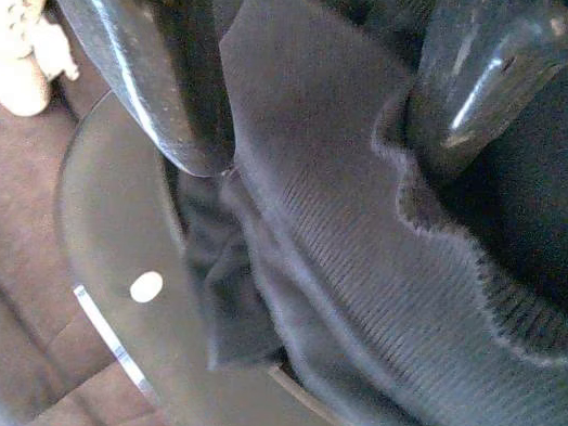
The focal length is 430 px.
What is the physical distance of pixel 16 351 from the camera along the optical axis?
0.851 m

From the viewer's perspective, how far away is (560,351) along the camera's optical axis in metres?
0.065

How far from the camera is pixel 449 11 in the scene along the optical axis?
0.208 feet

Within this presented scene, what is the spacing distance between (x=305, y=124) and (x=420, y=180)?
3.0 centimetres

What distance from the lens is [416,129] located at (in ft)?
0.257

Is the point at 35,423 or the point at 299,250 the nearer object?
the point at 299,250

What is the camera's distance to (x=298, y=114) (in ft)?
0.329

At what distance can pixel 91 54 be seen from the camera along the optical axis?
0.065 m

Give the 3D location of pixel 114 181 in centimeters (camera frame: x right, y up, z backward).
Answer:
(-12.9, 2.4, -33.9)

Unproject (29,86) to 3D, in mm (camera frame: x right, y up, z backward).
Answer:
(-453, 227, -792)

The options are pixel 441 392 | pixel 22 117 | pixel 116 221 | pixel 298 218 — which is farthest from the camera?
pixel 22 117

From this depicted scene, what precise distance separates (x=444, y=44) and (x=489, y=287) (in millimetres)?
42

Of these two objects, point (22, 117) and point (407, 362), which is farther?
point (22, 117)

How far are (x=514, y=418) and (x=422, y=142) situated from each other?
0.048 metres

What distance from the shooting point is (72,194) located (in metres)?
0.342

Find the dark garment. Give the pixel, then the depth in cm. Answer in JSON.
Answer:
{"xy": [395, 294], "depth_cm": 8.0}

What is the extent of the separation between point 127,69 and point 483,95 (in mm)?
53

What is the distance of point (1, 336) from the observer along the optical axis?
84.7cm
